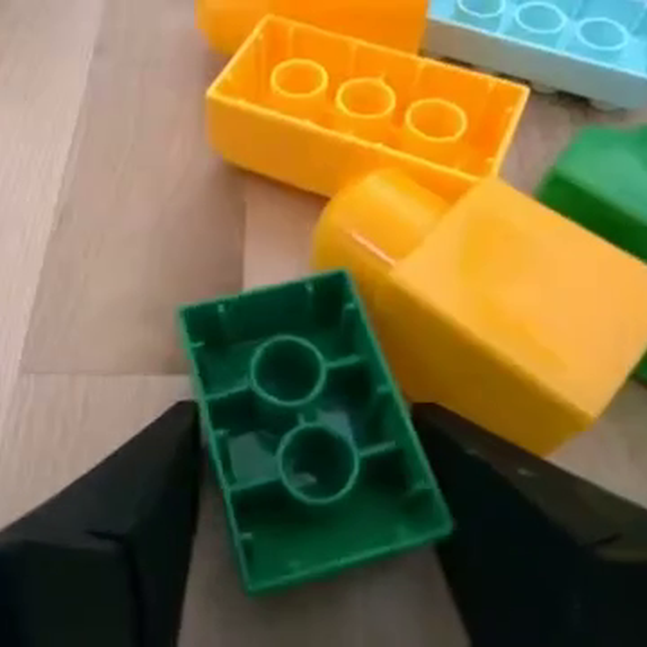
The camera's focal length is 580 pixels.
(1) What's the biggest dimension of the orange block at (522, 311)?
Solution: Probably 5.7 cm.
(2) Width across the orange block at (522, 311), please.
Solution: Just about 4.0 cm.
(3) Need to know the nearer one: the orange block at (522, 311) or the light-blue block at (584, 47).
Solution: I'd say the orange block.
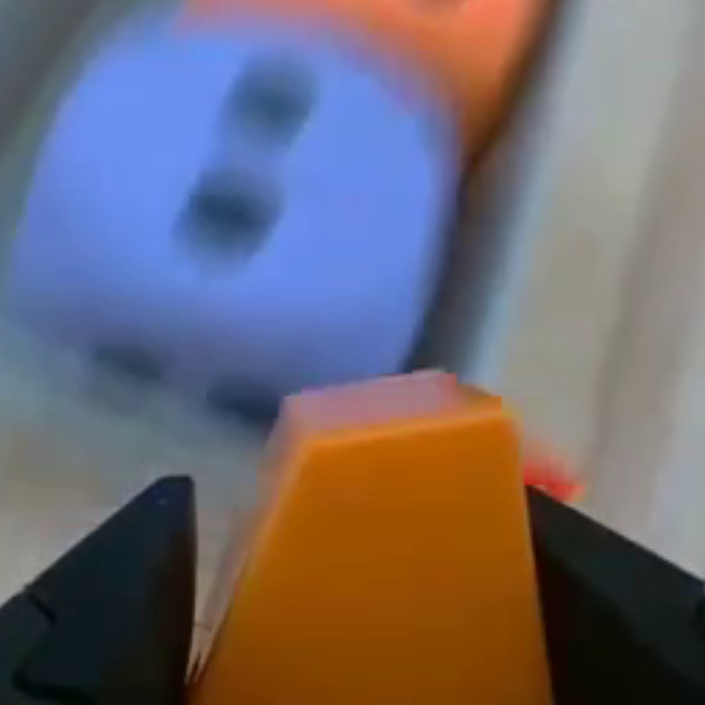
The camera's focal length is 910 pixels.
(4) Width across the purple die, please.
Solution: Just about 8.0 cm.
